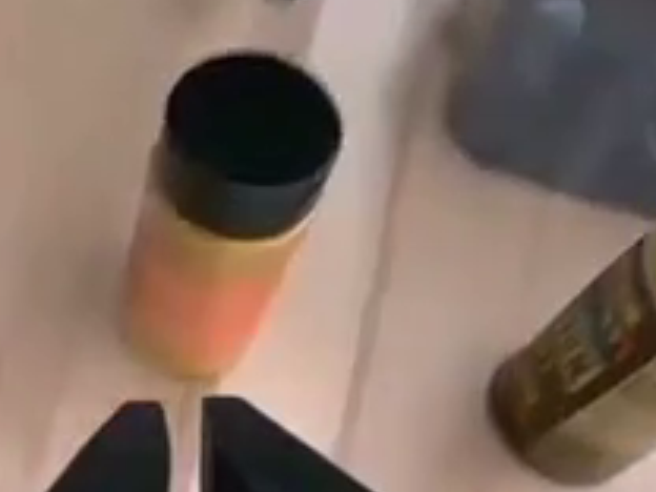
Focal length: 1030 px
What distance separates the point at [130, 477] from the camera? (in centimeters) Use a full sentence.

Along the camera's viewing axis, the point at [130, 477] is 8.2 cm out.

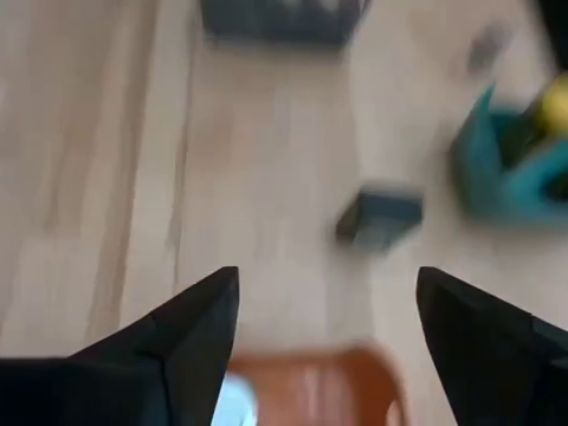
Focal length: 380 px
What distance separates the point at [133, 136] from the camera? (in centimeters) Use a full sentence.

Along the camera's viewing axis, the point at [133, 136] is 40.2 cm out.

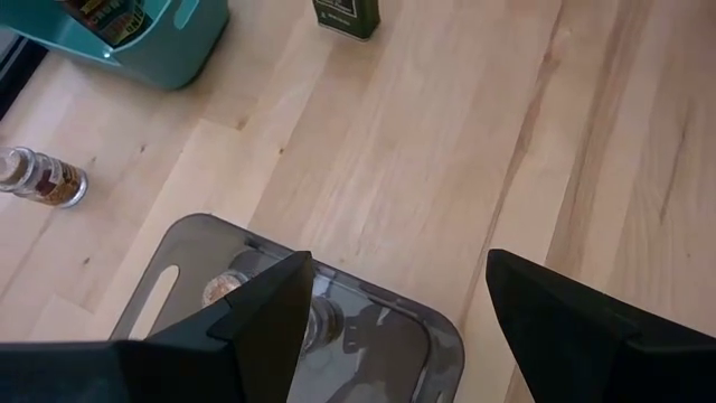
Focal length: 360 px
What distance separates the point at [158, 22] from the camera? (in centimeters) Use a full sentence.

Along the camera's viewing axis, the point at [158, 22] is 28.2 cm out.

